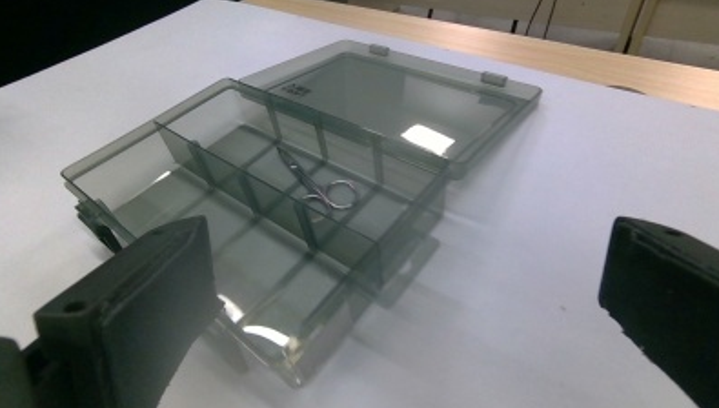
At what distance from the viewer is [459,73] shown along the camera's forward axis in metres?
0.331

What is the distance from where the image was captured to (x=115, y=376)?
2.25 inches

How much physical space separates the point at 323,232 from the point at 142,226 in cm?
13.5

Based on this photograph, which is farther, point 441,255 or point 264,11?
point 264,11

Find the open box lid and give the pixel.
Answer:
[421,139]

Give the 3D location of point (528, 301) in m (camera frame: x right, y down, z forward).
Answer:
(0.083, 0.048, 0.192)

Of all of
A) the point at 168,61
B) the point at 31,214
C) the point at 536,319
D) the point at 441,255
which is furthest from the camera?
the point at 168,61

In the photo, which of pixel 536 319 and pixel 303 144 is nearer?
pixel 536 319

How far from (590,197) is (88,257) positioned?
30.8 centimetres

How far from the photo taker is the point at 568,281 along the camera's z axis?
0.196m

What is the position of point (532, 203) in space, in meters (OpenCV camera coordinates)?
(0.104, -0.001, 0.235)

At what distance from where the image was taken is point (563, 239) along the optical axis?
0.704 feet

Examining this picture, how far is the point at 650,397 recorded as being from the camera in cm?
15.6

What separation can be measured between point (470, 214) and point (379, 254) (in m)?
0.084

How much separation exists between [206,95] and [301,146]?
0.080m

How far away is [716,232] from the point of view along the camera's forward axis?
20.6 centimetres

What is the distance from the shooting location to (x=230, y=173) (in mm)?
240

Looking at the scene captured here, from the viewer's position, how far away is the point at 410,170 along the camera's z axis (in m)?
0.232
